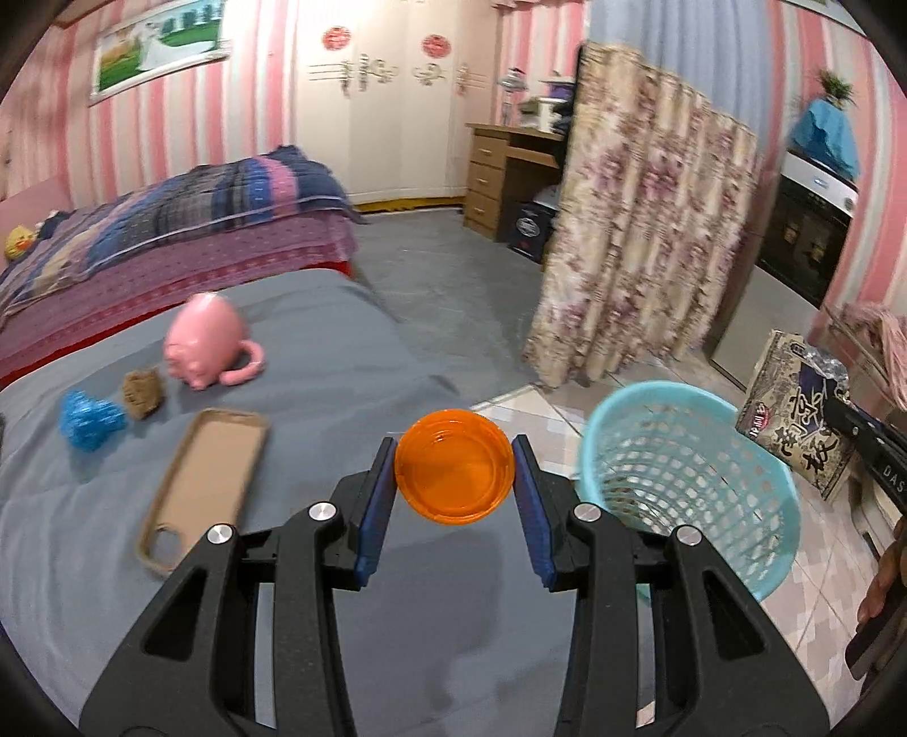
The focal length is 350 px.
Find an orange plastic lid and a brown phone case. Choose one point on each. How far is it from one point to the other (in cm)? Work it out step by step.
Orange plastic lid: at (454, 459), depth ≈ 11.7 cm
Brown phone case: at (206, 479), depth ≈ 20.4 cm
Offset across the image ≈ 19.4 cm
Depth offset = 20.4 - 11.7 = 8.7 cm
Total distance = sqrt(offset across the image^2 + depth offset^2) = sqrt(19.4^2 + 8.7^2) = 21.3 cm
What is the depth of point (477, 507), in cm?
11.1
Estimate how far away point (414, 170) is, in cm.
241.3
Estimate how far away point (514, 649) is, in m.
0.147
